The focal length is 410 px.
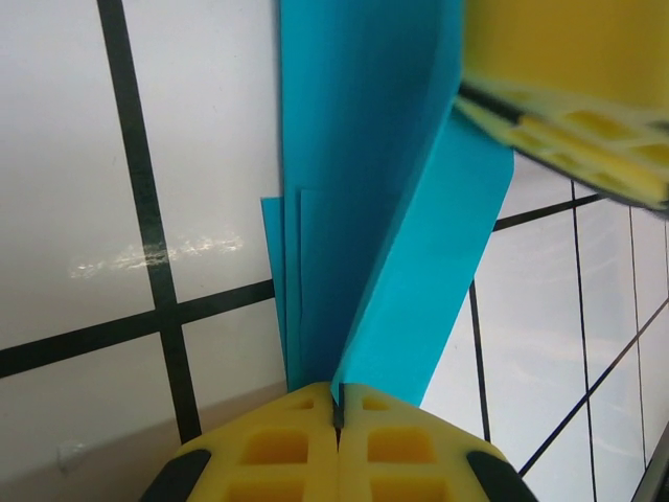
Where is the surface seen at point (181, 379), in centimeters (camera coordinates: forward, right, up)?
(7.5, -2.8, -2.3)

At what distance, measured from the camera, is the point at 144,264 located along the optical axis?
0.07 m

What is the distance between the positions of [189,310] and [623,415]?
290mm

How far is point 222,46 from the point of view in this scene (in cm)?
8.1

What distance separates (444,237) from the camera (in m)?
0.12

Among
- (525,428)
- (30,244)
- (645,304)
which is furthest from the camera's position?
(645,304)

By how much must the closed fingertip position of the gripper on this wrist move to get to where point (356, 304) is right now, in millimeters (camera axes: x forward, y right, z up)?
(3, 4, 22)

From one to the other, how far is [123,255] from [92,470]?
0.114 ft

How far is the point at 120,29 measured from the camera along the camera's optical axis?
6.9cm

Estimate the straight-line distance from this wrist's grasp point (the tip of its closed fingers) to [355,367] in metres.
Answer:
0.01

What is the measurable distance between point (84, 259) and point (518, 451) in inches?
6.64

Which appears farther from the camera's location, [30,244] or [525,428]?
[525,428]

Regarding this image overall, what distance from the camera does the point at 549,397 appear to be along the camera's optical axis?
182mm

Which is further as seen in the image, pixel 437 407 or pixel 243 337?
pixel 437 407

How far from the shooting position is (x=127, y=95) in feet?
0.23

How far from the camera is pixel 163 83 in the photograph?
2.88 inches

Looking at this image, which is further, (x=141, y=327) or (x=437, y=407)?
(x=437, y=407)

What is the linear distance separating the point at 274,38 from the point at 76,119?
0.04 meters

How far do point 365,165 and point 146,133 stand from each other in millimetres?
48

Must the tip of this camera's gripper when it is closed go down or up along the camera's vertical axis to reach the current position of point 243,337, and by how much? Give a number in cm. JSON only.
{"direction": "up", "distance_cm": 1.7}

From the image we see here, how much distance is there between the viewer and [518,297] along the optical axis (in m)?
0.16

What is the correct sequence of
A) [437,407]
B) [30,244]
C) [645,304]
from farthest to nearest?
1. [645,304]
2. [437,407]
3. [30,244]

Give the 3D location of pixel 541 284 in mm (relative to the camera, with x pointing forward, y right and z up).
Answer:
(177, 90, -14)

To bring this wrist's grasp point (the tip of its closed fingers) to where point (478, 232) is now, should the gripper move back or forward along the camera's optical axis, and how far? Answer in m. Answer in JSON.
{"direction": "forward", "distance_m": 0.040}

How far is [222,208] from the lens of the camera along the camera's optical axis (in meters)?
0.08

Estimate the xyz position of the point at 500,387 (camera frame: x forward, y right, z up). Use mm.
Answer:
(153, 62, -50)

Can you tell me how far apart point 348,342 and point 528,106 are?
59mm
